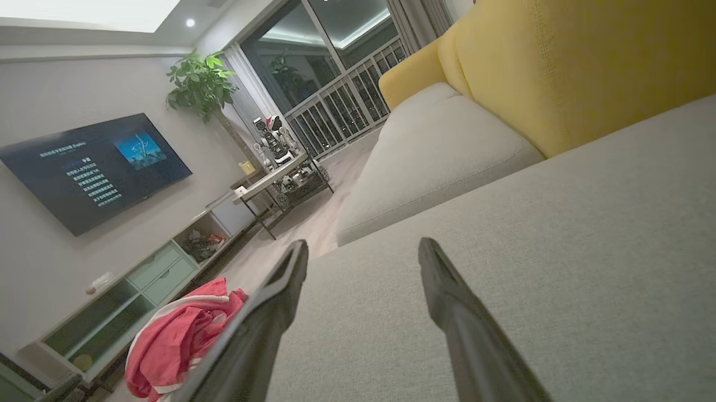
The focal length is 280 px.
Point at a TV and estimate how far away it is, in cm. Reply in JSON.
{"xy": [95, 167], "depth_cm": 198.2}
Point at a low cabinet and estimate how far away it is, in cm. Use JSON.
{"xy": [122, 290], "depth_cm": 179.2}
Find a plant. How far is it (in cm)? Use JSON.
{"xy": [201, 83], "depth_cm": 283.4}
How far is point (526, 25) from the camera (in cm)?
45.3
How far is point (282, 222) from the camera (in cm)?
258.9
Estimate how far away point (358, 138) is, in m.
3.62
